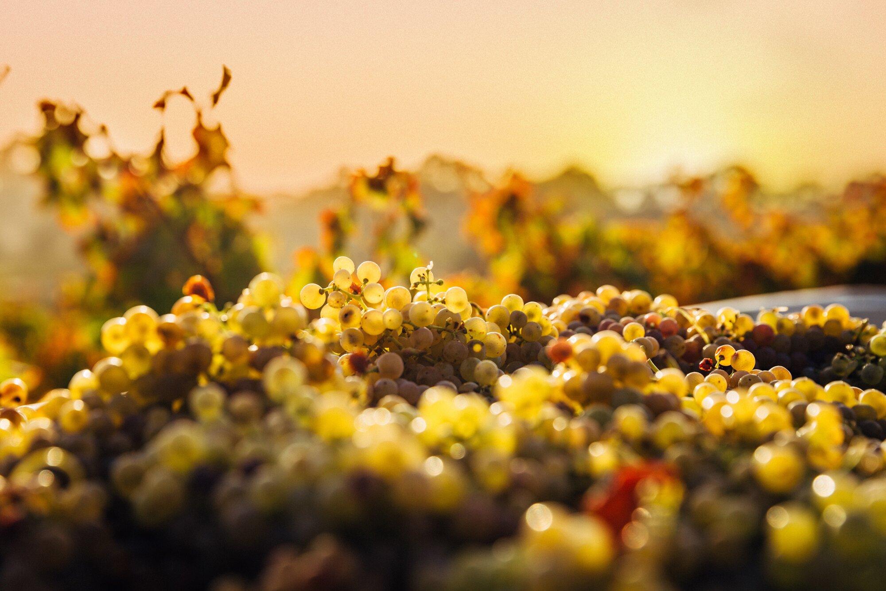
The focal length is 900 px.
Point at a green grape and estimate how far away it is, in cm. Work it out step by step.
Pixel: (792, 532)
Edge pixels: (782, 505), (801, 561)
Apparent span = sqrt((801 - 782)**2 + (561 - 505)**2) = 59 px
Real span ~ 1.6 cm
Distance from the camera = focal length * real span / apparent span = 900 * 1.6 / 59 = 24.4 cm
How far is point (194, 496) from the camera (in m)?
0.266
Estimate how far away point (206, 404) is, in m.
0.294
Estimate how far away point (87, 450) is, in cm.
30.4
